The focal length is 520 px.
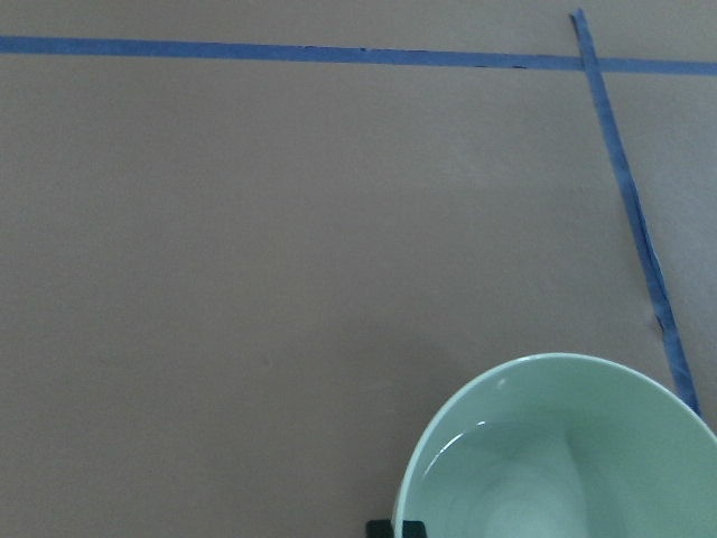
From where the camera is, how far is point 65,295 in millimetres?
204

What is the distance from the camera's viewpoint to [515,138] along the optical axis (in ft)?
0.886

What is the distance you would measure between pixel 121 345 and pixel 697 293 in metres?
0.269

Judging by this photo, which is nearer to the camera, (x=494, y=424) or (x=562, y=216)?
(x=494, y=424)

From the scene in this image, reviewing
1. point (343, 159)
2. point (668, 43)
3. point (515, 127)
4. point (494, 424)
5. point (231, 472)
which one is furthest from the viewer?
point (668, 43)

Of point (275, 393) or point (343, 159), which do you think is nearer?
point (275, 393)

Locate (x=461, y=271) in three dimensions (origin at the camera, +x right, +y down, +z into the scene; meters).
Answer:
(0.047, 0.000, 0.239)

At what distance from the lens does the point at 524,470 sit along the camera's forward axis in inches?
8.54

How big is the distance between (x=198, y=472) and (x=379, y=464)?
0.068m

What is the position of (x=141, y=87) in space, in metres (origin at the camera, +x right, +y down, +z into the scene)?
(-0.100, -0.085, 0.240)

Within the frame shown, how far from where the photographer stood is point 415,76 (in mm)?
271

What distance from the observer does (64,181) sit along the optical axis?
21.9 cm

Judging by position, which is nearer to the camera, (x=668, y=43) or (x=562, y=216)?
(x=562, y=216)

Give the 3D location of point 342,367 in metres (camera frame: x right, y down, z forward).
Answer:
(-0.007, 0.039, 0.215)

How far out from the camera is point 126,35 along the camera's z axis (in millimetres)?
248

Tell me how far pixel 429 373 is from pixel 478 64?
171 mm

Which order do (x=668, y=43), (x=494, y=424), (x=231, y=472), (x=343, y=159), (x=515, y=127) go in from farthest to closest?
(x=668, y=43)
(x=515, y=127)
(x=343, y=159)
(x=494, y=424)
(x=231, y=472)

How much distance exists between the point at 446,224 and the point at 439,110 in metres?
0.064

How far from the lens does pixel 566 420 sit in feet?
0.690

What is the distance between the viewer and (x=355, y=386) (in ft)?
0.700

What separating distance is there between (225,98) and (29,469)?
0.566 feet

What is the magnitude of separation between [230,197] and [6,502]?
14.0 cm

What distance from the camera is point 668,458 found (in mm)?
197
